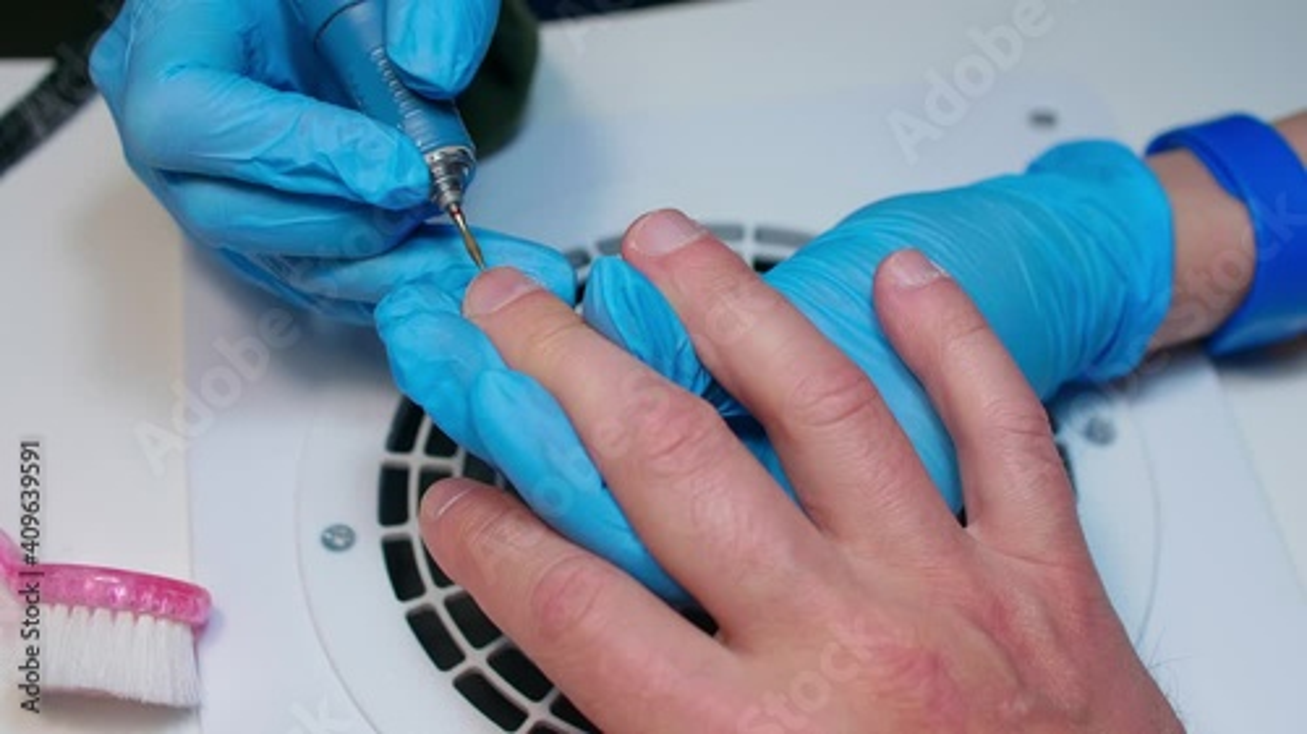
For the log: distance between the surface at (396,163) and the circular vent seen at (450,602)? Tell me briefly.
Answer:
approx 117 millimetres
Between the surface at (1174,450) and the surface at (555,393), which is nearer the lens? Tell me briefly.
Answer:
It looks like the surface at (555,393) is nearer.
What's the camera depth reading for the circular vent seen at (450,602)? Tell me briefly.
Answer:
Close to 545 millimetres.
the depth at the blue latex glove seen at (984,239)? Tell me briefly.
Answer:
The camera is 565 millimetres from the blue latex glove seen at (984,239).
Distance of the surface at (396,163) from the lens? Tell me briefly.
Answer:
About 525 millimetres.
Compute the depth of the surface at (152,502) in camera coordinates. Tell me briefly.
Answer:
I'd say 562 millimetres.
